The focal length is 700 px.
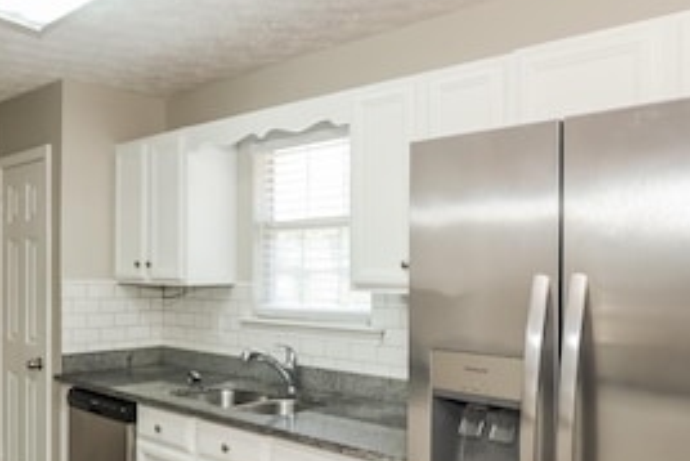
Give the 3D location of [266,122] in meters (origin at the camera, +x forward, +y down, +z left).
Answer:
(3.18, -0.48, 0.36)

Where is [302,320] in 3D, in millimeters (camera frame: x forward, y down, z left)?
(3386, 445, 210)

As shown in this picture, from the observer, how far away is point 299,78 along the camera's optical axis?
350 cm

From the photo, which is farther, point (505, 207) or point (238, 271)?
point (238, 271)

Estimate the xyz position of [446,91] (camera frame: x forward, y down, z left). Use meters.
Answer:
(2.51, -0.49, -0.36)

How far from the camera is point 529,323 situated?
5.08 feet

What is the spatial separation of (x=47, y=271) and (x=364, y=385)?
77.6 inches

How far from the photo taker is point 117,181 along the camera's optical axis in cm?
401

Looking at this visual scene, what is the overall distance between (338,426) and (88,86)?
2.49 meters

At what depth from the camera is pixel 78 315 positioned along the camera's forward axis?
384 centimetres

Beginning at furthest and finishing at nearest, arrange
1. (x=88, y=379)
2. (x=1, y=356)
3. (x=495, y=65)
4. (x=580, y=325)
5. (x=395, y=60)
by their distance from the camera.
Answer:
(x=1, y=356), (x=88, y=379), (x=395, y=60), (x=495, y=65), (x=580, y=325)

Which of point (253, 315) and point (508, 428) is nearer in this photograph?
point (508, 428)

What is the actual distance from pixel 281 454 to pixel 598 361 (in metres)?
1.42

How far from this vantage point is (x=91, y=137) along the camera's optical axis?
155 inches

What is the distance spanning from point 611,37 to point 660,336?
3.77 feet

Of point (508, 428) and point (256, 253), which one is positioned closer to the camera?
point (508, 428)

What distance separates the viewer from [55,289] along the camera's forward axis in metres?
3.82

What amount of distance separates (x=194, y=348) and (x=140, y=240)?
709mm

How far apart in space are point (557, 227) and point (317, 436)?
1.24 m

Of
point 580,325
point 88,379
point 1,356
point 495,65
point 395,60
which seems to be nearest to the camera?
point 580,325

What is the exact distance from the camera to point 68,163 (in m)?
3.84

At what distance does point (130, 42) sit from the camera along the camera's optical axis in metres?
3.20

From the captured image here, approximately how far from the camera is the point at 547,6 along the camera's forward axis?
259 centimetres
